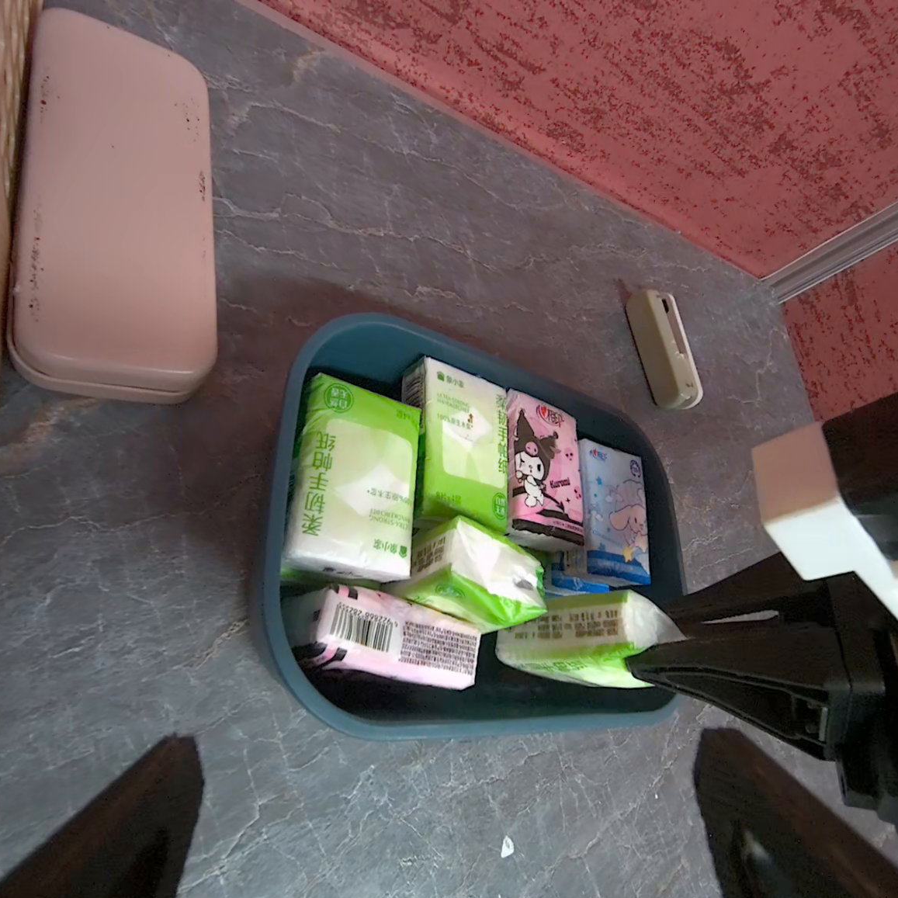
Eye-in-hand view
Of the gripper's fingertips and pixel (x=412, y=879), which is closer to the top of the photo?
the gripper's fingertips
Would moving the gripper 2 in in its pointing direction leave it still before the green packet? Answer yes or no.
yes
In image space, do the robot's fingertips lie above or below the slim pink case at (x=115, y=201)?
below
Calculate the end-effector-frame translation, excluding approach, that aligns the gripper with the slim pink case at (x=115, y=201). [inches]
left 5.5, up 3.2
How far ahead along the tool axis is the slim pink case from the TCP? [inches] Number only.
7.0
